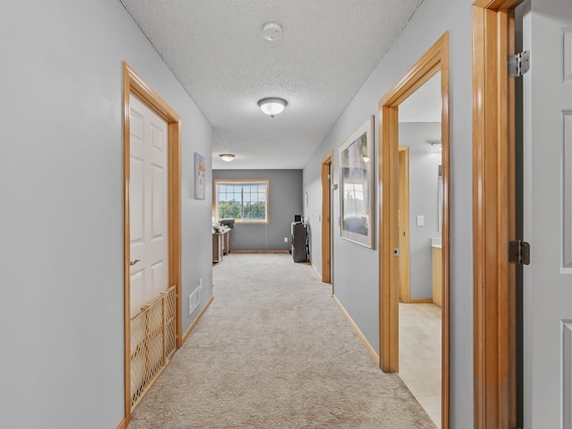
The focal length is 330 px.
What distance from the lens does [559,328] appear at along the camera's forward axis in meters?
1.28

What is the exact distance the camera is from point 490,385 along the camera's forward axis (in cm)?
138

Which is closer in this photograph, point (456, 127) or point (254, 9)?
point (456, 127)

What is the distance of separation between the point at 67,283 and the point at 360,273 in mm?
2494

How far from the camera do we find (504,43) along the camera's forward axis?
1.36 meters

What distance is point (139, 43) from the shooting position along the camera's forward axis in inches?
83.6

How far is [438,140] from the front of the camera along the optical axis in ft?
14.6

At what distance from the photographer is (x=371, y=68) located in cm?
278

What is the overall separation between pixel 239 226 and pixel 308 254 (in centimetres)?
269

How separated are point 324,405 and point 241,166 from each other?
7.38m

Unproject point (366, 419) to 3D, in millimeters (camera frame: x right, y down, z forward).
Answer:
(469, 1204, 1969)

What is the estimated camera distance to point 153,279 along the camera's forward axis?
2.53 meters

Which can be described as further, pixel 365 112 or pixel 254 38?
pixel 365 112

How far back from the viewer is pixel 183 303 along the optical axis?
3114 millimetres

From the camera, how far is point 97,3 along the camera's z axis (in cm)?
161

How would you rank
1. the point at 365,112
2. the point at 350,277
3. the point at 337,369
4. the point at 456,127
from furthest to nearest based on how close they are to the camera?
the point at 350,277, the point at 365,112, the point at 337,369, the point at 456,127

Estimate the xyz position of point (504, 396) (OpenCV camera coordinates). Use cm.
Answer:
(89, 74, 138)

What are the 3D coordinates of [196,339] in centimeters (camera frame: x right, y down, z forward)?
(-85, 120, 315)

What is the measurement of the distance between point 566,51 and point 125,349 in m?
2.49

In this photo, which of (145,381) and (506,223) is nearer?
(506,223)

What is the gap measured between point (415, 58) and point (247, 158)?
578 centimetres

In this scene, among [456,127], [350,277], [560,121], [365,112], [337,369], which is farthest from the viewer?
[350,277]

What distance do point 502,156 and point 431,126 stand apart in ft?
11.0
